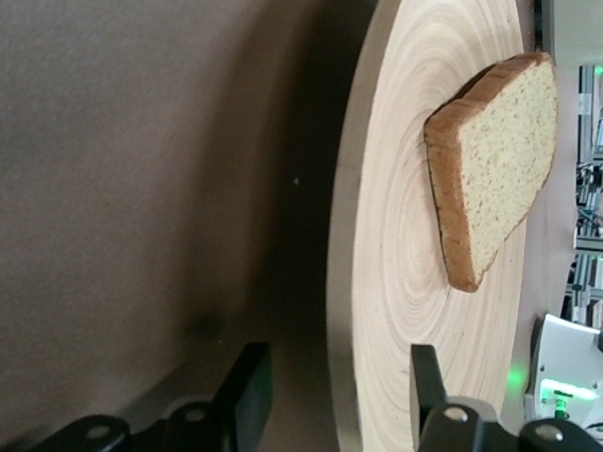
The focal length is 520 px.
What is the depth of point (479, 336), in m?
0.354
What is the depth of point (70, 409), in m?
0.119
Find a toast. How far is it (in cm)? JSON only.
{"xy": [496, 163], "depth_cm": 30.7}
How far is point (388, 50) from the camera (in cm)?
15.7
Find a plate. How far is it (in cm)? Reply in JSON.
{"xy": [388, 272], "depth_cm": 24.2}
